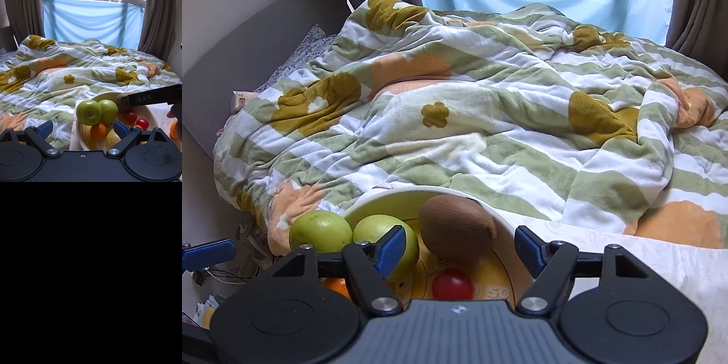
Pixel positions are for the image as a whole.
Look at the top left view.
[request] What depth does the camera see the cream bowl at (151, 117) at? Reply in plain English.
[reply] The distance from the camera to the cream bowl at (151, 117) is 22.8 cm.
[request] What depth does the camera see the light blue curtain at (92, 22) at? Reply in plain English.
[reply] The distance from the camera to the light blue curtain at (92, 22) is 111.8 cm.
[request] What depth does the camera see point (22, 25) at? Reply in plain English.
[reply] The distance from the camera to point (22, 25) is 87.0 cm.
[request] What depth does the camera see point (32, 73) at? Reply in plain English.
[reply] The distance from the camera to point (32, 73) is 65.2 cm.
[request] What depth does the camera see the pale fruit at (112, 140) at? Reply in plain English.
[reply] The distance from the camera to the pale fruit at (112, 140) is 15.8 cm.
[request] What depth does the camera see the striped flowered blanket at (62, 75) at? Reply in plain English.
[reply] The distance from the camera to the striped flowered blanket at (62, 75) is 59.4 cm.
